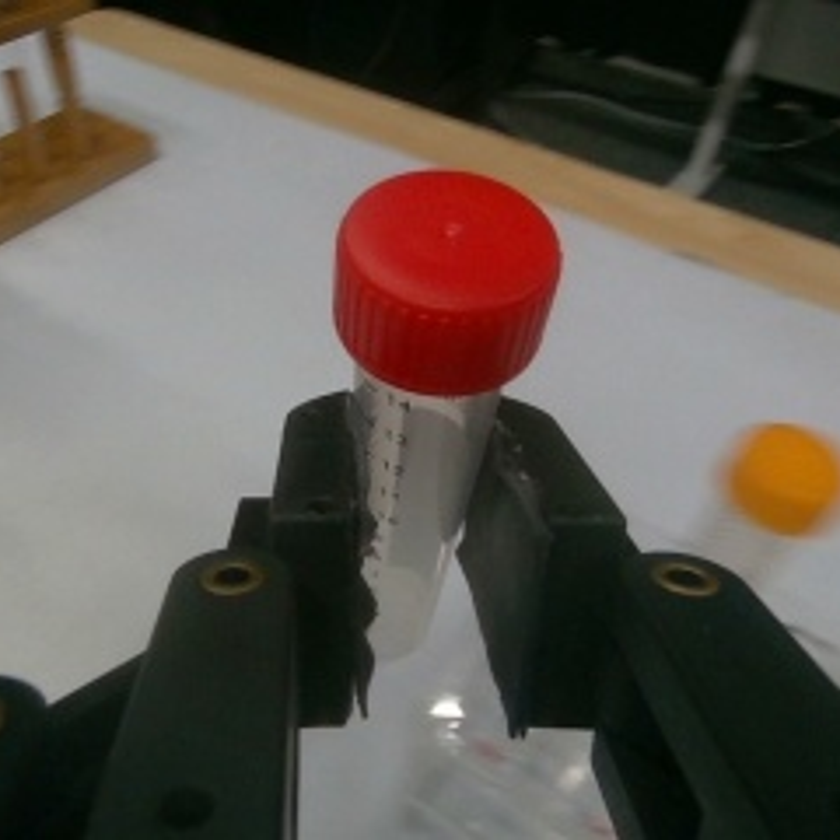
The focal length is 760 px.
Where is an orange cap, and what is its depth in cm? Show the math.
Location: (789, 481)
Edges: (752, 520), (818, 438)
Apparent size = √((818 − 752)² + (520 − 438)²) = 105 px
True size ≈ 2.0 cm
Depth = focal length × true size ÷ apparent size = 760 × 2.0 ÷ 105 = 14.5 cm
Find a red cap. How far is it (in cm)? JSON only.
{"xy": [449, 250], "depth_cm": 6.4}
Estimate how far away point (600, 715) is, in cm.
8.0
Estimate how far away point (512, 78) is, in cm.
185.9
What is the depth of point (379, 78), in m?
1.549
